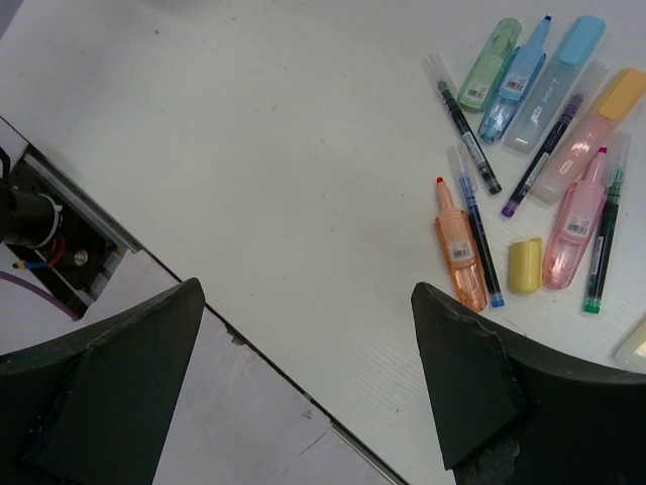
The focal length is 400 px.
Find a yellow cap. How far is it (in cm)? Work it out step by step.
Position in the image: (526, 255)
Edges: (525, 241), (525, 293)
Apparent size = 293 - 241 = 52 px
Real size ~ 4.0 cm
Distance = focal length * real size / apparent size = 400 * 4.0 / 52 = 30.8 cm
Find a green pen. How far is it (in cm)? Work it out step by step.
Position in the image: (486, 75)
Edges: (467, 109), (515, 19)
Apparent size = sqrt((515 - 467)**2 + (109 - 19)**2) = 102 px
Real size ~ 9.0 cm
Distance = focal length * real size / apparent size = 400 * 9.0 / 102 = 35.3 cm
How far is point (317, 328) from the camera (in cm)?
36.4
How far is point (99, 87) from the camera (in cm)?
49.2
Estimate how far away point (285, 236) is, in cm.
38.6
